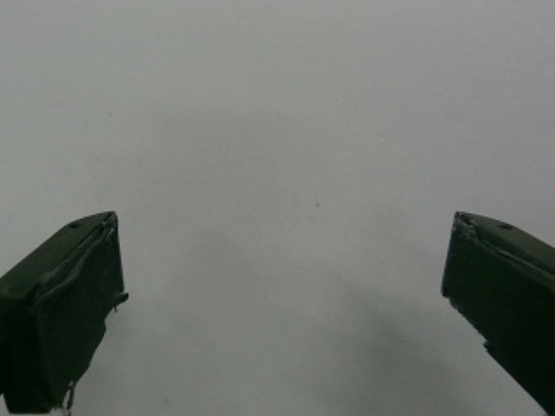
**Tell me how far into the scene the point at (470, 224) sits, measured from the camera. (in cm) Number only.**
8.6

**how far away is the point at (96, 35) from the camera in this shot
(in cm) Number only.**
16.3

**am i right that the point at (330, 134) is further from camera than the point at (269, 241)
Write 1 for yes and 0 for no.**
1

